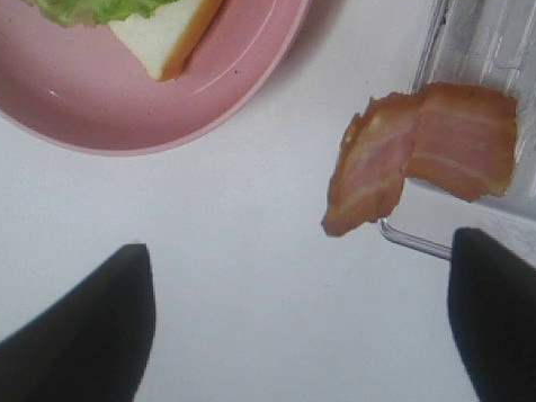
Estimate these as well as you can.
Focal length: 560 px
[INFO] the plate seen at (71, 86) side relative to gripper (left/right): Left.
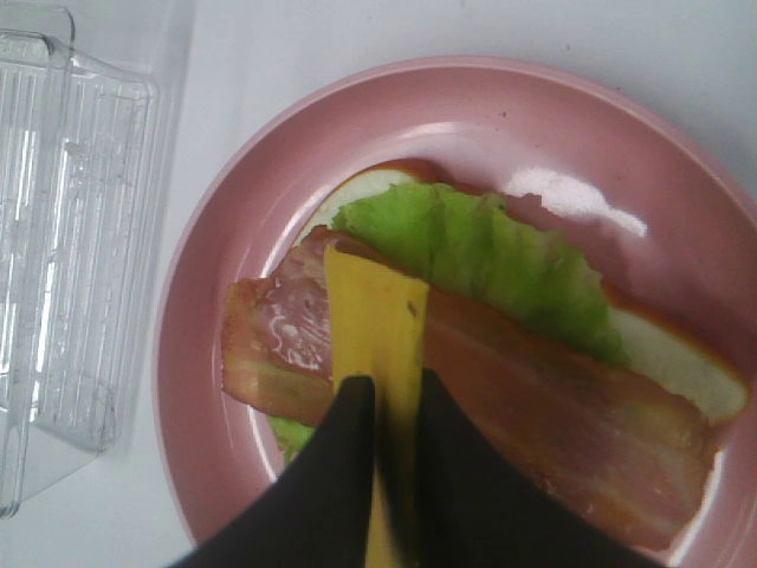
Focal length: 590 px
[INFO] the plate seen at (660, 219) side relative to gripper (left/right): Right.
